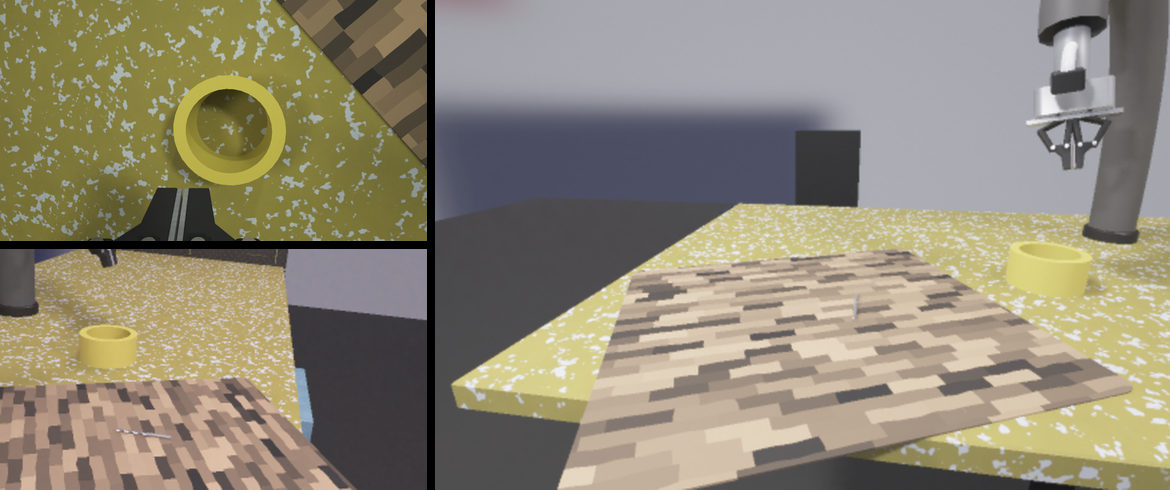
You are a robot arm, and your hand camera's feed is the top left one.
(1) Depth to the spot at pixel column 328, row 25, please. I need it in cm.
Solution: 22.7 centimeters
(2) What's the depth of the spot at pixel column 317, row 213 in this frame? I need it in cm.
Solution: 26.1 centimeters
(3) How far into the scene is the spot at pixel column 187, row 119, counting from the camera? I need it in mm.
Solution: 215 millimeters
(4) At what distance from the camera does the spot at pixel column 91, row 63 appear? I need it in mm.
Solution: 268 millimeters
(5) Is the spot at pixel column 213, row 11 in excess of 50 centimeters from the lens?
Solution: No
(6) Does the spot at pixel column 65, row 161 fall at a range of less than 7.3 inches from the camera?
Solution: No
